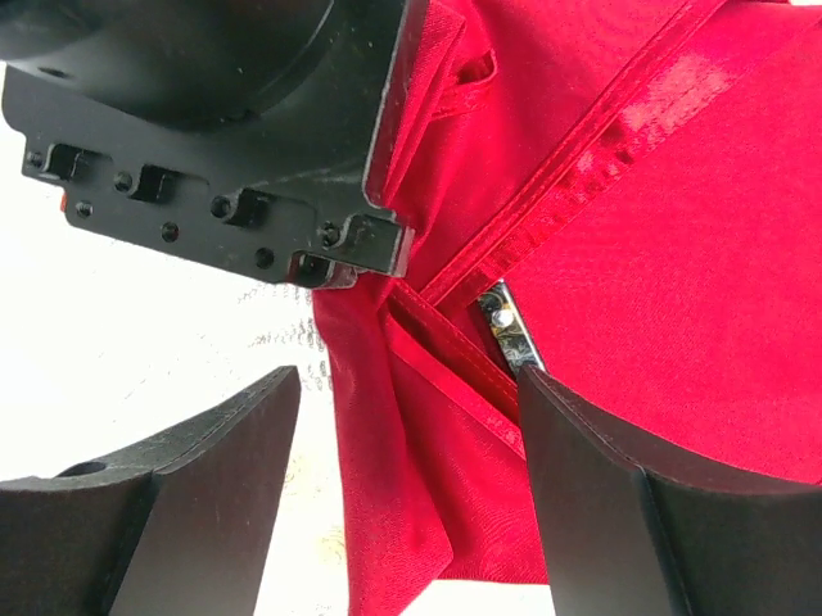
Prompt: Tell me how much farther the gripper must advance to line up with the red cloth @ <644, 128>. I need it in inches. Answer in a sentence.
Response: Along the tool axis, the red cloth @ <644, 128> sits beyond the tool tip by 2.5in.

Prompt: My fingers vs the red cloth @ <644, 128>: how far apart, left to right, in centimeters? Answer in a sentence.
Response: In the left-right direction, the red cloth @ <644, 128> is displaced from the claw by 7.3cm right.

